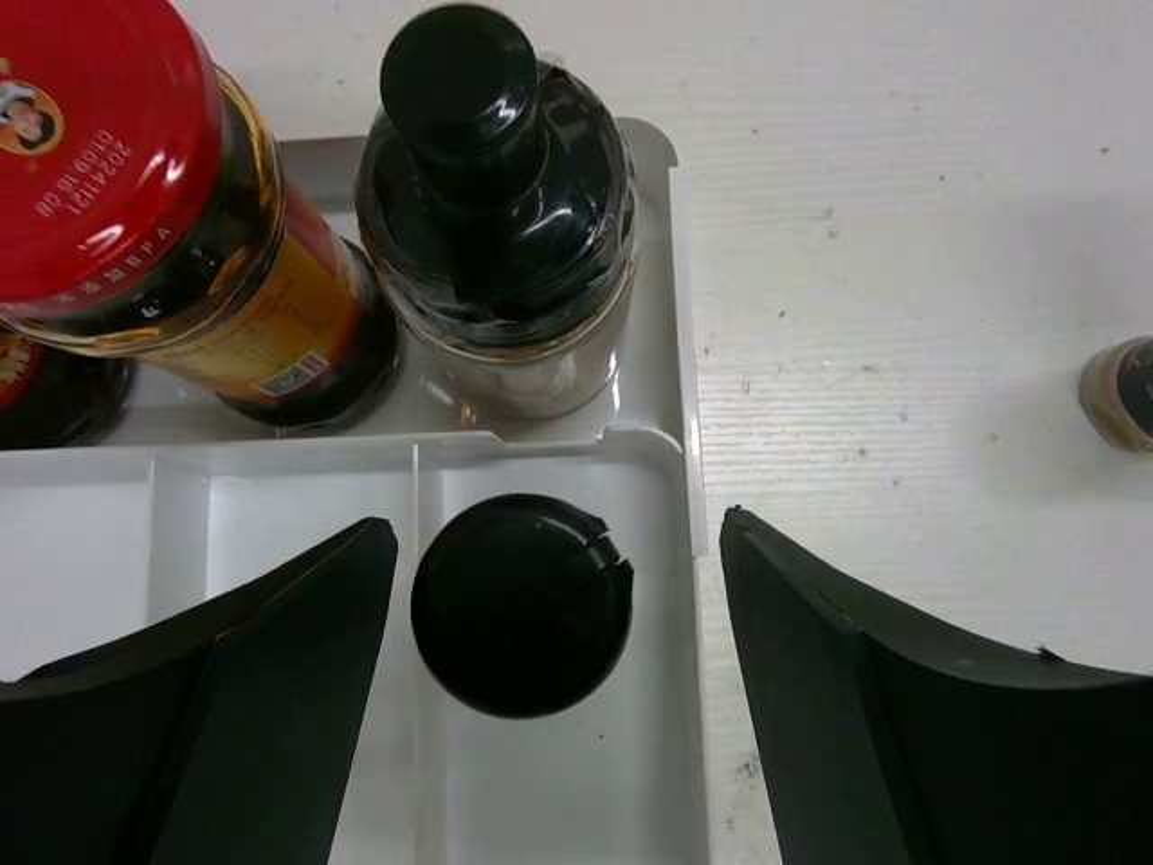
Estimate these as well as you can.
Question: Before I do anything, I need to know how wide the black cap seen at (523, 590) is.
Answer: I'd put it at 4.0 cm.

Question: What's the range from the camera to the black-topped jar seen at (494, 184)?
Answer: Maybe 12.2 cm.

